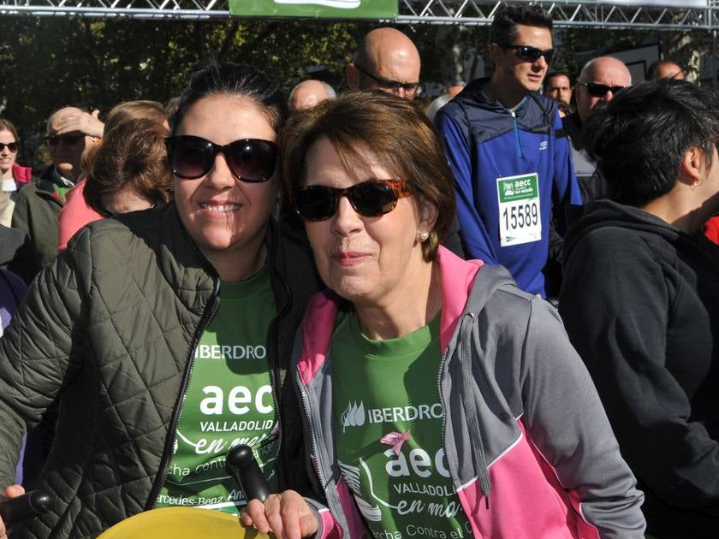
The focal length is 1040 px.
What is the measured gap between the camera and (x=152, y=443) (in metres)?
1.99

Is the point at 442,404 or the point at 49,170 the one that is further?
the point at 49,170

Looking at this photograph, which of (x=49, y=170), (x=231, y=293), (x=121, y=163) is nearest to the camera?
(x=231, y=293)

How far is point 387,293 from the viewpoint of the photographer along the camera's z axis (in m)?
1.88

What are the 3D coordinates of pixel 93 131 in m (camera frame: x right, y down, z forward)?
(-1.58, -0.82, 6.11)

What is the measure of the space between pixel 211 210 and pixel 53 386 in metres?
0.47

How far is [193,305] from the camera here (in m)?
2.07

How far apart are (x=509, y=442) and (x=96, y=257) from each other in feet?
2.89

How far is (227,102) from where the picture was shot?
83.5 inches

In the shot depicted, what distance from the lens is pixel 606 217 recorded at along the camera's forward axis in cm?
239

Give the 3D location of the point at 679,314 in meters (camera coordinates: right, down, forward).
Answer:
(0.69, 0.10, 2.30)

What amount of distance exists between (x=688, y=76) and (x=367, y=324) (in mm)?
17196

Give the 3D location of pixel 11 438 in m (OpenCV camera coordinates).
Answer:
(-0.68, 0.33, 1.97)

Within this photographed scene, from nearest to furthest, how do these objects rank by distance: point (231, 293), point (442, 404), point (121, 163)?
point (442, 404) < point (231, 293) < point (121, 163)

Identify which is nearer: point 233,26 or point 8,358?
point 8,358

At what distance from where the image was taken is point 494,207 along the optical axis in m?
4.80

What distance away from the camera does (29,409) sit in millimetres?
2030

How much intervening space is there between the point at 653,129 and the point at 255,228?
966 mm

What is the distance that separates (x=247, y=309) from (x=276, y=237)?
0.19 m

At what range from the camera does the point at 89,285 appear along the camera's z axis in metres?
2.01

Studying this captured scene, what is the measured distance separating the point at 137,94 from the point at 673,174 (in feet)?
76.7

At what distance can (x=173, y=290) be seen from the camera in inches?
81.9
